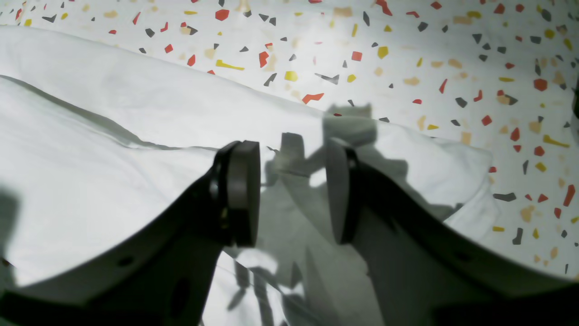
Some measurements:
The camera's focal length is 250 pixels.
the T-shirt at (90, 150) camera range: 24cm.
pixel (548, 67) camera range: 22cm.
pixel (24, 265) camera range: 24cm.
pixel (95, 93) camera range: 24cm.
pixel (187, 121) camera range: 23cm.
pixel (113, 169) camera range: 24cm.
